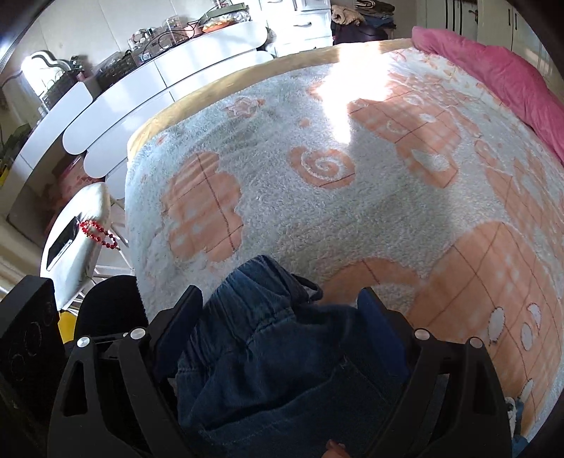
depth of the surface at 314,264	15.8 centimeters
the surface at 416,210 depth (from camera)	16.5 centimeters
estimated depth of the surface at 274,302	9.8 centimeters
depth reading for the surface at 295,138	23.3 centimeters
distant one of the surface at 220,242, the surface at 143,329	the surface at 220,242
the surface at 220,242 / the surface at 295,138 distance	14.5 centimeters
depth to the surface at 273,180	20.4 centimeters
